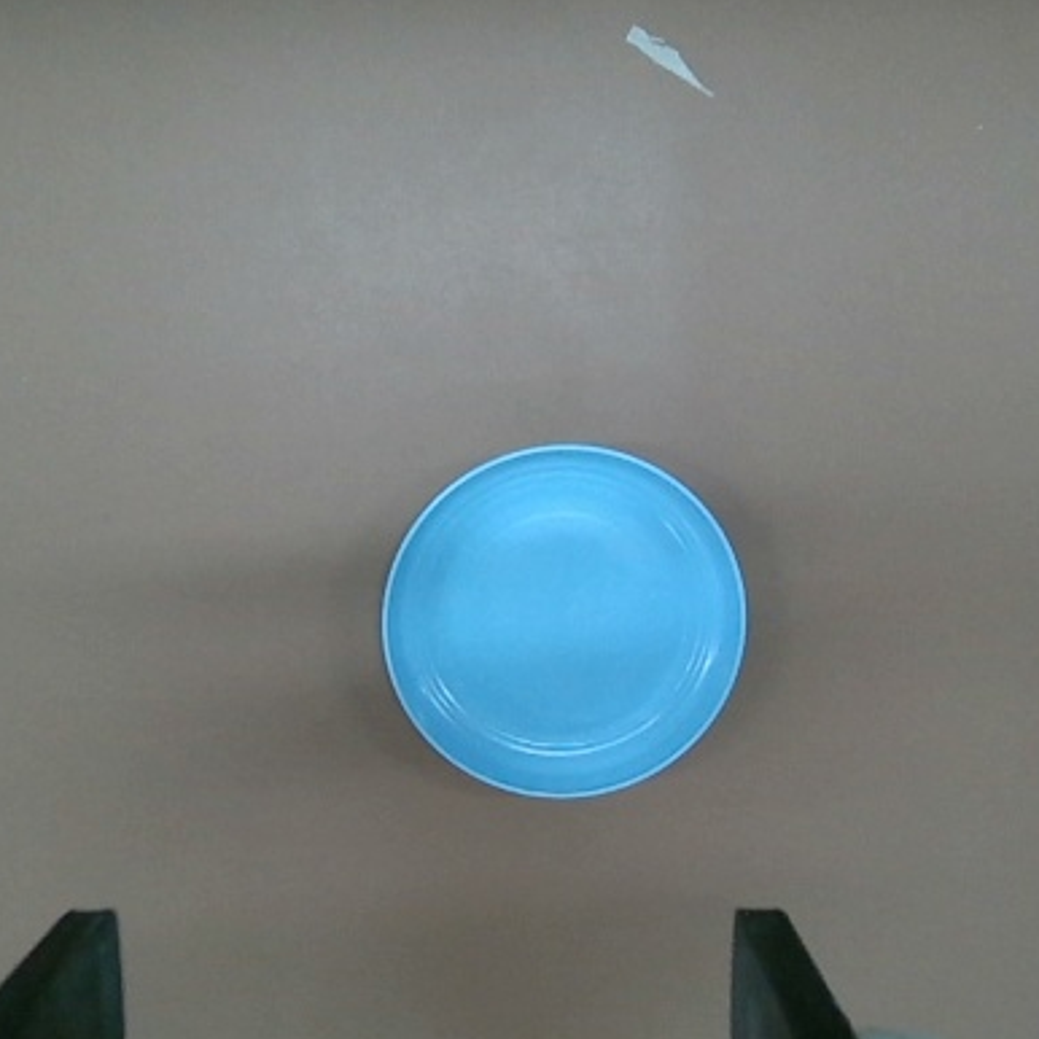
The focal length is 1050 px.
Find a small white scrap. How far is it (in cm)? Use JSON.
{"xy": [658, 49], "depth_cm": 54.1}
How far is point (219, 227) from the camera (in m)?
0.552
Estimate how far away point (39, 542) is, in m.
0.577
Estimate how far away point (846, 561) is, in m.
0.587
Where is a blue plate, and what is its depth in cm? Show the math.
Location: (561, 633)
Edge pixels: (383, 620), (744, 620)
Size in the image = 744 - 383 = 361 px
Actual size ~ 19.6 cm
Distance from the camera = focal length * actual size / size in the image = 1050 * 19.6 / 361 = 57.0 cm
